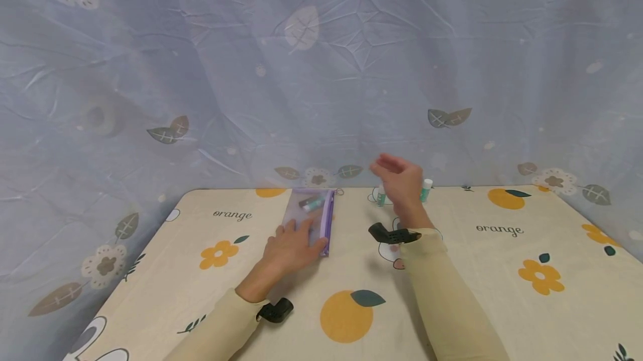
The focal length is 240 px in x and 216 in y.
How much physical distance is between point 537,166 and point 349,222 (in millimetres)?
538

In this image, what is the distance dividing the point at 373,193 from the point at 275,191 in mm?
273

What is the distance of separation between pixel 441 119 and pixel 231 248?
557 millimetres

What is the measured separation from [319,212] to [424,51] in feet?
1.396

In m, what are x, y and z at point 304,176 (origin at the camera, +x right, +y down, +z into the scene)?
(-0.046, -0.010, 0.661)

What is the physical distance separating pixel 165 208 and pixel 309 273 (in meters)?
0.421

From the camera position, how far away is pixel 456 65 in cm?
45.7

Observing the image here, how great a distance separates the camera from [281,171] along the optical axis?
2.135 ft

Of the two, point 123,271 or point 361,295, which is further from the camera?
point 123,271

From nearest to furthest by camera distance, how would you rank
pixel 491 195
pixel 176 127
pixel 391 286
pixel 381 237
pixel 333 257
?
pixel 381 237 < pixel 391 286 < pixel 333 257 < pixel 176 127 < pixel 491 195

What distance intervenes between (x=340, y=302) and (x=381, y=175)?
25.7 centimetres

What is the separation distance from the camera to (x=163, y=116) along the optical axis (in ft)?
1.691

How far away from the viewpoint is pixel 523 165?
2.096 feet

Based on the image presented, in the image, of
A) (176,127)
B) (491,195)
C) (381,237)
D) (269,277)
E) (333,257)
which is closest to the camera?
(269,277)

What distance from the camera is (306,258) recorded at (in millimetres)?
404

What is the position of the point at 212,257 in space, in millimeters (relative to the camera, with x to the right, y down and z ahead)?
(-224, 177, 497)

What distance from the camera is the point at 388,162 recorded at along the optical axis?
1.609 ft

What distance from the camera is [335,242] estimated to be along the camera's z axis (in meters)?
0.524

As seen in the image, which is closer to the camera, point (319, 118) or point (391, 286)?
point (391, 286)

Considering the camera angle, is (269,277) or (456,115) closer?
(269,277)

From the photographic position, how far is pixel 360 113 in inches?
20.84

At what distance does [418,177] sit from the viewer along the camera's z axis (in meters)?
0.434

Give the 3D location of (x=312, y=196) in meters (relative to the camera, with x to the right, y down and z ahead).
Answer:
(-0.023, 0.047, 0.619)
